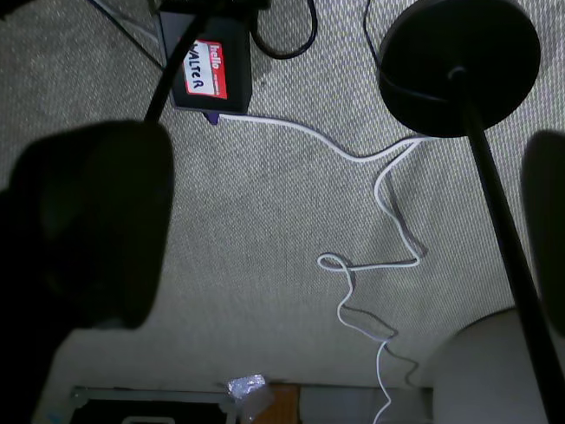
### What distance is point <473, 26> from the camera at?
roughly 542 mm

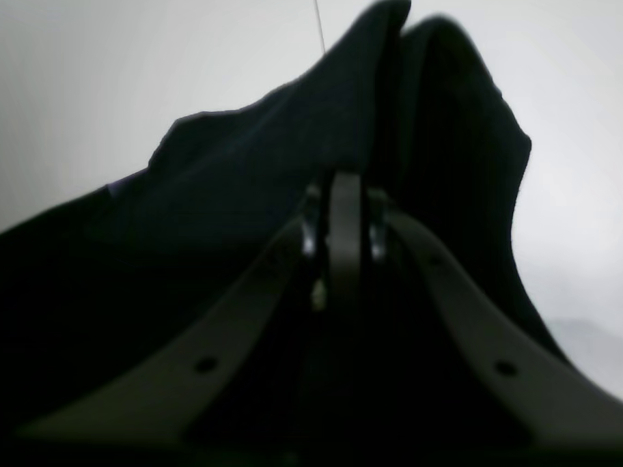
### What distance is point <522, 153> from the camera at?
roughly 158 mm

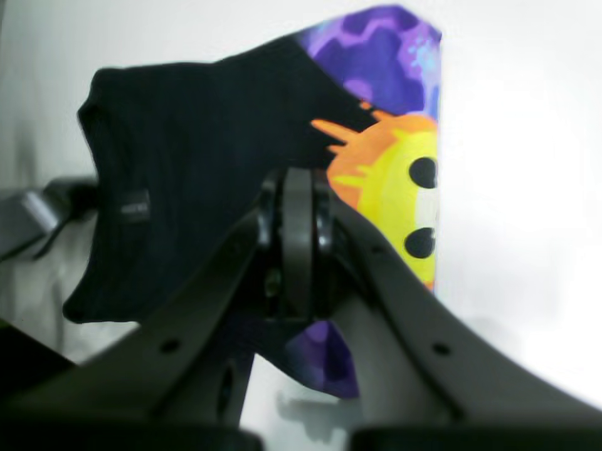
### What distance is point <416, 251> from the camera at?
roughly 181 mm

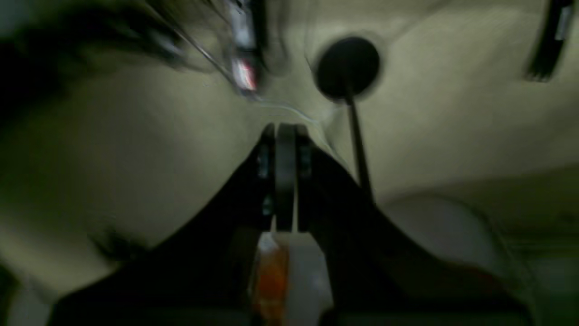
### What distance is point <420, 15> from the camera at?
roughly 222 mm

